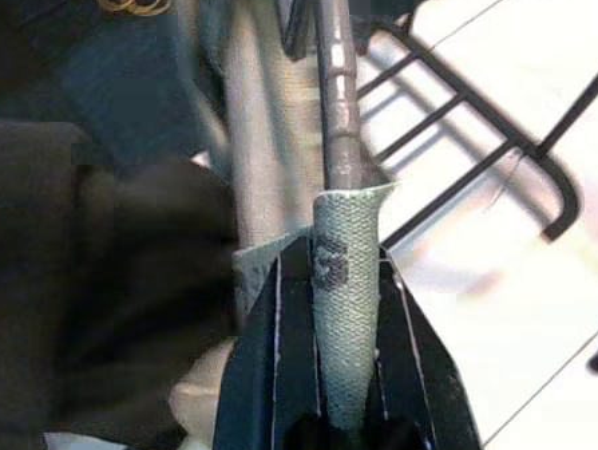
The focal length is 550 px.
Q1. What's the distance from my viewpoint to the point at column 348, row 372?
Options: 35 millimeters | 9 millimeters | 72 millimeters | 17 millimeters
A1. 72 millimeters

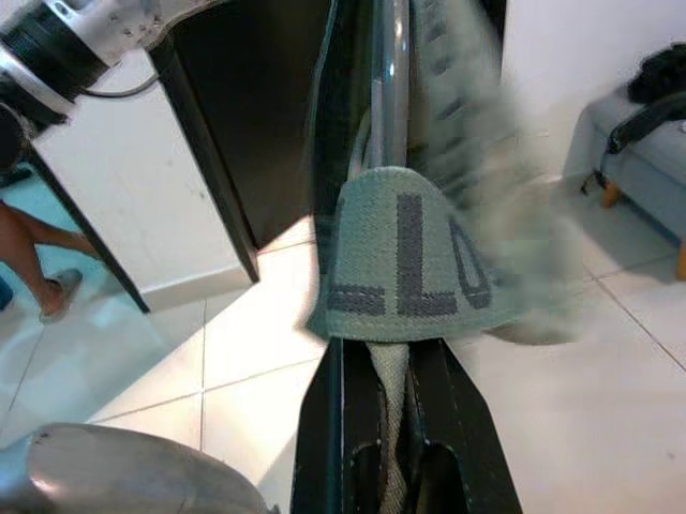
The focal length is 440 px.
Q2. What's the distance from my viewpoint to the point at column 250, row 260?
Options: 2450 millimeters | 1267 millimeters
A2. 1267 millimeters

